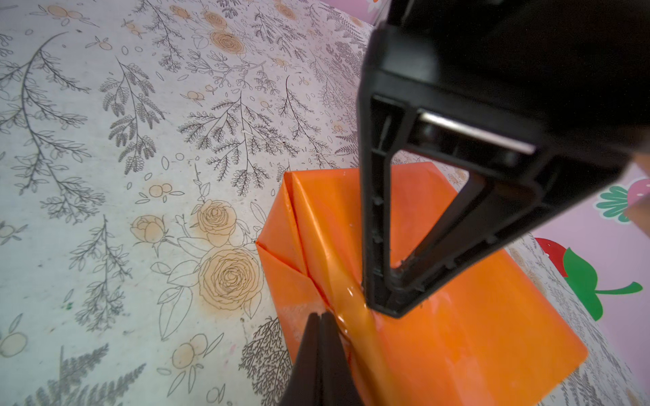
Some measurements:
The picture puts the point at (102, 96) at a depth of 16.9 centimeters.
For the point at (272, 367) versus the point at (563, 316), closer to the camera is the point at (272, 367).
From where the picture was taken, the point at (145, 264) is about 13.3 centimeters away.
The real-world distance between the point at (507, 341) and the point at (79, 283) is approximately 21.9 centimeters.
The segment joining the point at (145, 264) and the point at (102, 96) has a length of 12.9 centimeters.
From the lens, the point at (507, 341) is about 11.4 centimeters away.
